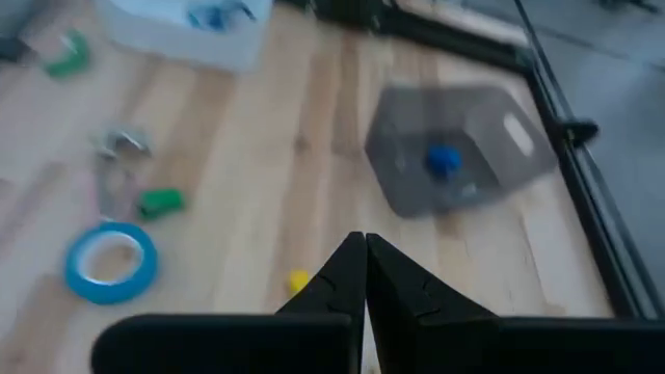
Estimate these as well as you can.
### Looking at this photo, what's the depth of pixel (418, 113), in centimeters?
43.9 cm.

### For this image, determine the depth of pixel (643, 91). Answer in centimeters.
285.3 cm, roughly.

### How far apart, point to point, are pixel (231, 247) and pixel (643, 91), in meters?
Estimated: 3.836 m.

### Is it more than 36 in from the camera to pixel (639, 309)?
nope

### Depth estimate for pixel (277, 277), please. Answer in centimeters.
It's about 31.4 cm away.

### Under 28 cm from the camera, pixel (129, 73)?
nope

